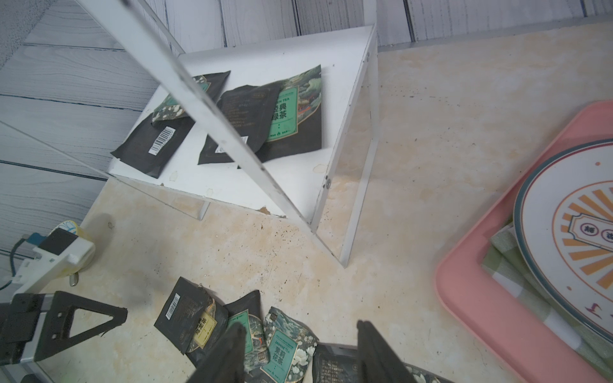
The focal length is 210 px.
nearest pick (point 443,101, the pink tray @ 465,298): The pink tray @ 465,298
measured depth of point 552,51: 303 mm
farther item, point 129,330 vs point 435,170: Point 129,330
foreground pick, point 55,309 vs point 521,19: Point 55,309
viewer distance to point 74,303: 262 mm
